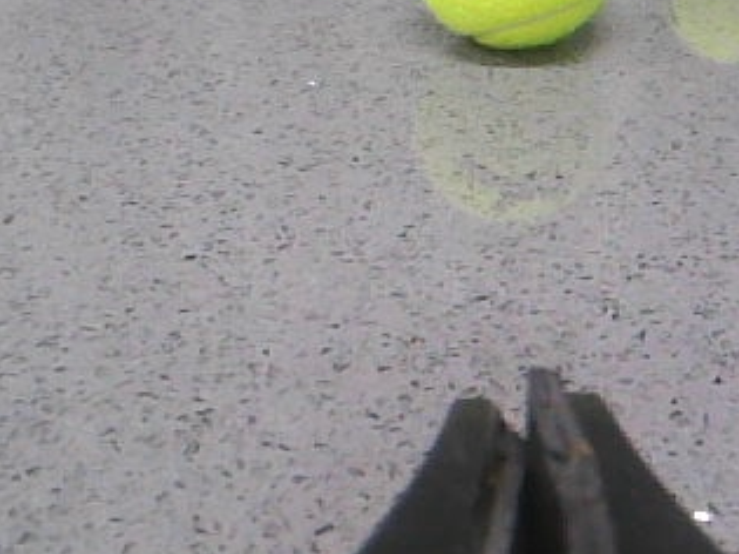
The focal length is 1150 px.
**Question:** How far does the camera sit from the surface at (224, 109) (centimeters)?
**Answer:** 34.1

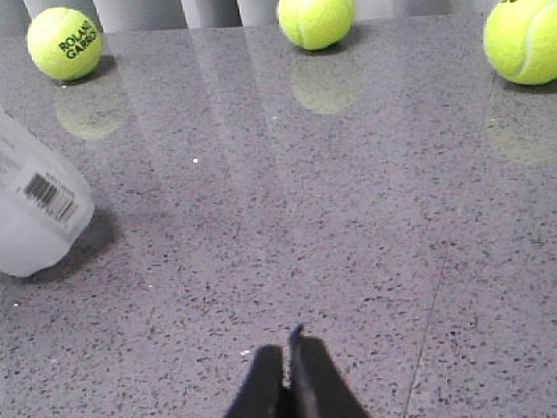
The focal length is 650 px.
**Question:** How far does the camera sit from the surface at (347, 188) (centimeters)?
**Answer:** 40.1

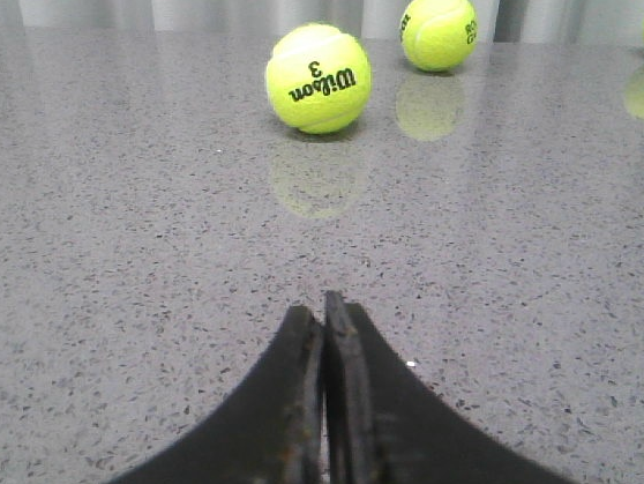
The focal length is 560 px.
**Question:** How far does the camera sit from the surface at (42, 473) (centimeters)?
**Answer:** 16.1

